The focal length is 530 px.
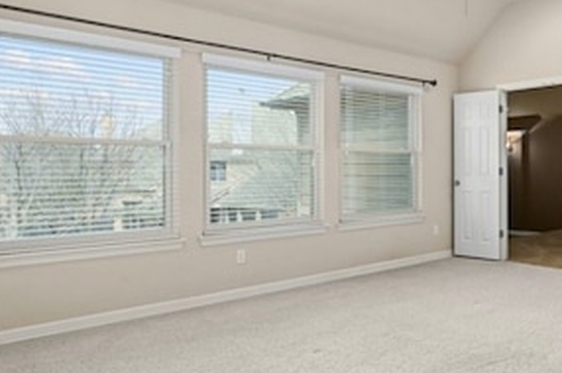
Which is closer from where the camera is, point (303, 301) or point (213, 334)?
point (213, 334)

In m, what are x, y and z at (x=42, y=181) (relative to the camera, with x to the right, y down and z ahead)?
(-1.64, -0.05, 4.35)

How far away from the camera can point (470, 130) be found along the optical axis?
252 inches

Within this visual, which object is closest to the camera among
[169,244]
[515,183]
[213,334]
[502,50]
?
[213,334]

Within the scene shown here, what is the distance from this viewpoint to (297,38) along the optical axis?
5.42 m

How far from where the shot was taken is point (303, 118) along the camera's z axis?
18.4 feet

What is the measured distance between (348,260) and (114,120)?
8.83 feet

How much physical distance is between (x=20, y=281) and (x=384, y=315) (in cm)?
258

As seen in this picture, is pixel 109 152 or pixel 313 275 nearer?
pixel 109 152

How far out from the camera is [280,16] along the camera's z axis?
17.0ft

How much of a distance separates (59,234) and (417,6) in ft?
13.1

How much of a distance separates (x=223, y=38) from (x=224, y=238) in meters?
1.81

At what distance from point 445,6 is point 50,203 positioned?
428 cm

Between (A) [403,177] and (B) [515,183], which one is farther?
(B) [515,183]

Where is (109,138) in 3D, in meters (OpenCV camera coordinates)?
(-1.25, -0.38, 4.54)

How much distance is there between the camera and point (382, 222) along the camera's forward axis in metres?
6.05

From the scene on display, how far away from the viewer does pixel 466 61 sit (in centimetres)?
658

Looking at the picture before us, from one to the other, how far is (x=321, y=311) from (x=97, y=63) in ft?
8.60

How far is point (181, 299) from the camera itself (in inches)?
190

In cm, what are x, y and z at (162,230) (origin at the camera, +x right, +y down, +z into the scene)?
(-92, 36, 480)

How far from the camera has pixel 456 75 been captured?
6.67 metres

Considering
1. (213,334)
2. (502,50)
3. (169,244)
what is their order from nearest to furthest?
1. (213,334)
2. (169,244)
3. (502,50)

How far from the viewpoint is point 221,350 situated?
362 cm
